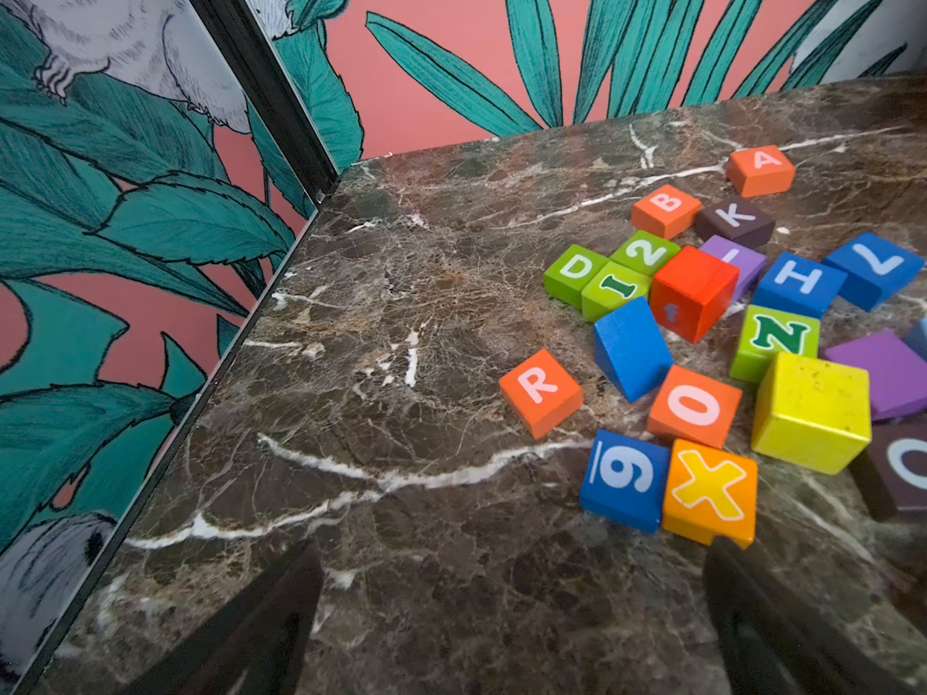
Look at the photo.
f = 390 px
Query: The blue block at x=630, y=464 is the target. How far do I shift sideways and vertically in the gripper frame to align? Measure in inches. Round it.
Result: Right by 2 inches / down by 1 inch.
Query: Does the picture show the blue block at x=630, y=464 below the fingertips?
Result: No.
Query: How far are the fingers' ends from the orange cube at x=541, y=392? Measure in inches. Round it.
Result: 4 inches.
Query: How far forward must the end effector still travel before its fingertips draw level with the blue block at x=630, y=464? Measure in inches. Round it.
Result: 2 inches.
